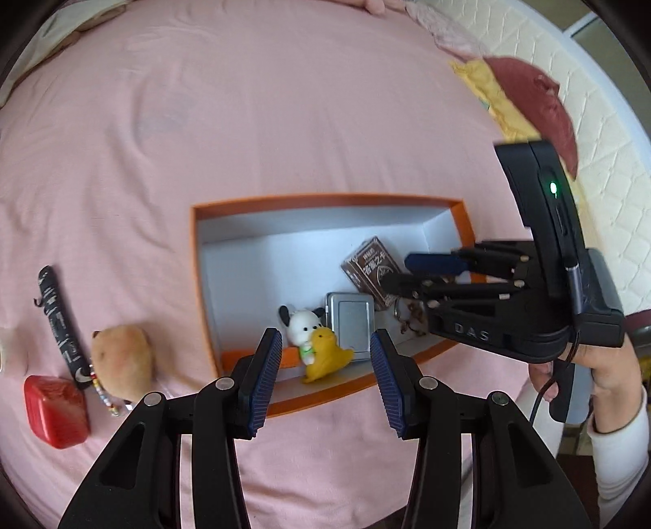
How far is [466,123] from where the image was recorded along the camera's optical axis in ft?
1.418

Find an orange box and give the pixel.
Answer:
[326,200]

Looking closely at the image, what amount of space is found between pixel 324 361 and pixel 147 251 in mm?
177

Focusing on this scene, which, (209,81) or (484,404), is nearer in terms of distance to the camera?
(484,404)

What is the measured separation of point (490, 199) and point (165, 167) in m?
0.499

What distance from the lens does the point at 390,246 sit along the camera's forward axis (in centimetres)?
26.2

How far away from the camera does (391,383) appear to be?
78 millimetres

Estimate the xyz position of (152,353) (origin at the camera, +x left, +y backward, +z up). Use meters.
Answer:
(0.139, -0.162, -0.065)

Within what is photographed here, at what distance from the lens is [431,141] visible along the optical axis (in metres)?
0.351

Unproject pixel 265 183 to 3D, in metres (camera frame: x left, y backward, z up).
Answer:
(0.056, -0.230, 0.088)

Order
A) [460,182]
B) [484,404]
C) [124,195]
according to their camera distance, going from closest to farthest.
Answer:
[484,404], [124,195], [460,182]

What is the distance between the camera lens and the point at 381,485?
0.189 meters

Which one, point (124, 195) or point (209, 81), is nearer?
point (124, 195)

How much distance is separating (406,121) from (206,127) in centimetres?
30.7

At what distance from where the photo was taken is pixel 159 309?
0.171 m

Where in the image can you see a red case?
(55, 411)

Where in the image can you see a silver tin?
(349,320)

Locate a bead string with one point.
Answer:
[103,394]

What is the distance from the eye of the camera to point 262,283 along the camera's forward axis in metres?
0.210

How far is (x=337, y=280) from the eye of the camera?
235mm

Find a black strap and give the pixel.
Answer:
(59, 326)

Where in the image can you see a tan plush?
(123, 359)

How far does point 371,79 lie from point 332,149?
0.756 ft
